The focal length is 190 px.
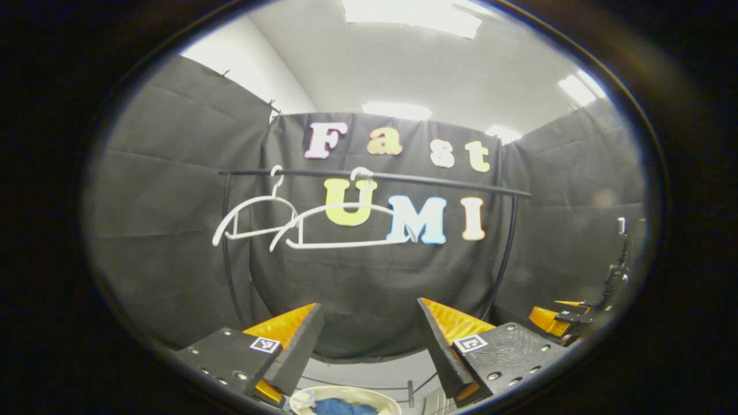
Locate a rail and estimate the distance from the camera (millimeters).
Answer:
[403,177], 442 millimeters

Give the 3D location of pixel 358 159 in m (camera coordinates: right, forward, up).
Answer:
(-0.065, 1.188, 0.379)

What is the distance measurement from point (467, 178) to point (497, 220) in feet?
1.19

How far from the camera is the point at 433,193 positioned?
1.07 meters

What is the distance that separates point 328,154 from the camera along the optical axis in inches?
47.04

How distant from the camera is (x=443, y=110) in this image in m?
2.40

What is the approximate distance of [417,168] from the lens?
1.09 m

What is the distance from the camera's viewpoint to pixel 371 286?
1.02 metres

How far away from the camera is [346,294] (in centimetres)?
102.2

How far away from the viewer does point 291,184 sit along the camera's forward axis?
1.16 meters

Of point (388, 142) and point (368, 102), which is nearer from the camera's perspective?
point (388, 142)

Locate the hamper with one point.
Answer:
(380,397)

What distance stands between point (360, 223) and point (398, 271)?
399 millimetres

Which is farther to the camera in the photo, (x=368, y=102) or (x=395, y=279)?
(x=368, y=102)

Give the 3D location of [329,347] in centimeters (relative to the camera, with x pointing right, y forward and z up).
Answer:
(-27.9, 95.2, -112.9)

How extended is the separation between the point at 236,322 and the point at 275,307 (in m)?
0.36

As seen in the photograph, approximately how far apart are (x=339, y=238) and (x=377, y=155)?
66.6 centimetres

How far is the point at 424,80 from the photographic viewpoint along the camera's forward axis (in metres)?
1.84
